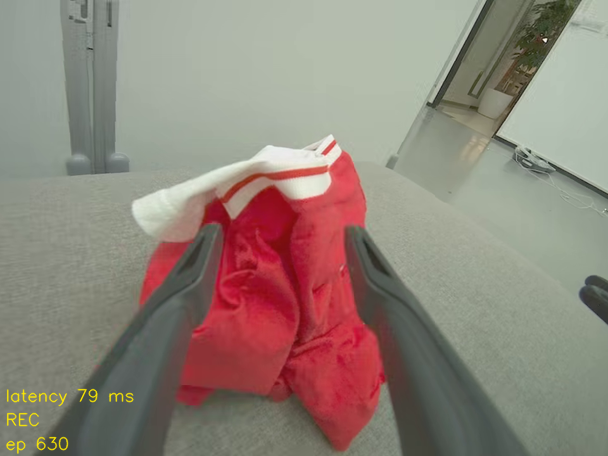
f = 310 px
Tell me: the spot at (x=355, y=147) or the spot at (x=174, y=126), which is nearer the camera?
The spot at (x=174, y=126).
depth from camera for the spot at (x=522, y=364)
0.318 meters.
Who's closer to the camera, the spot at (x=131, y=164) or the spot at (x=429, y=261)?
The spot at (x=429, y=261).
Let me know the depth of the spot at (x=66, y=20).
0.404 meters.
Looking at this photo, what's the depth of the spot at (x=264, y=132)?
0.761 meters.
